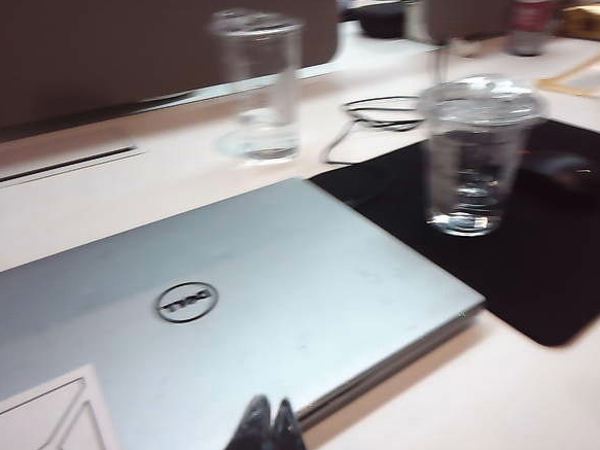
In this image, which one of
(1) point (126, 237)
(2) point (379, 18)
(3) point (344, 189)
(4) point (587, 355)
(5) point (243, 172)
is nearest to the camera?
(4) point (587, 355)

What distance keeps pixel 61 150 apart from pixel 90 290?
13.73 inches

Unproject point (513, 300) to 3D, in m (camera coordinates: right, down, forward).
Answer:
(0.150, 0.053, 0.324)

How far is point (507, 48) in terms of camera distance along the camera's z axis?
938 mm

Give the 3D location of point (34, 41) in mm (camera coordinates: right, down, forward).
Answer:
(-330, -228, 600)

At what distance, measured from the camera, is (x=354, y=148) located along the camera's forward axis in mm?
569

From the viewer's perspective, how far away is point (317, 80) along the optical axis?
0.825 m

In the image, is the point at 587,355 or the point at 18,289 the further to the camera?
the point at 18,289

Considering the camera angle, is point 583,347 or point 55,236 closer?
point 583,347

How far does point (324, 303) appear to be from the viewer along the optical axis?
30.8 cm

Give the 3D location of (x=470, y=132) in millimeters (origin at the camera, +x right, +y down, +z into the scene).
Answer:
(123, -67, 334)

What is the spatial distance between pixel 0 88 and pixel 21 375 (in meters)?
0.476

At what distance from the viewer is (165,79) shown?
0.706 meters

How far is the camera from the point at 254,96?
0.500 meters

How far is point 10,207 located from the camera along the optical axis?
48.9 cm

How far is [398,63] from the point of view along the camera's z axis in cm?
90.5

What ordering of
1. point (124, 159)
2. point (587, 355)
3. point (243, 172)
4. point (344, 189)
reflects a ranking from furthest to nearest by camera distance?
point (124, 159), point (243, 172), point (344, 189), point (587, 355)

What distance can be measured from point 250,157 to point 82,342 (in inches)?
12.20

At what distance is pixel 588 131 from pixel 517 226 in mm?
262

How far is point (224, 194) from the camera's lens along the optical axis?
488 mm

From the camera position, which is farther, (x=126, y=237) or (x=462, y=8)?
(x=462, y=8)

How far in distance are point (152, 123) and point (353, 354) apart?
0.526 meters

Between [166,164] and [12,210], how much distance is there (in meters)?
0.161
